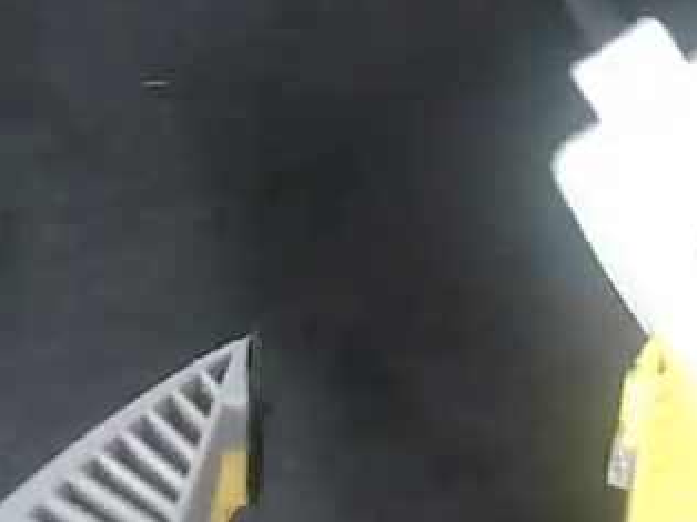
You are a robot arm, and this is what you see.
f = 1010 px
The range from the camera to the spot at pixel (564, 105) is 13 cm.
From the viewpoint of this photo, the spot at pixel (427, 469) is 14 cm away.
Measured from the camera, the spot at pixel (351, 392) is 14 cm away.
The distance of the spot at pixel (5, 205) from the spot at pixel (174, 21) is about 3 cm.
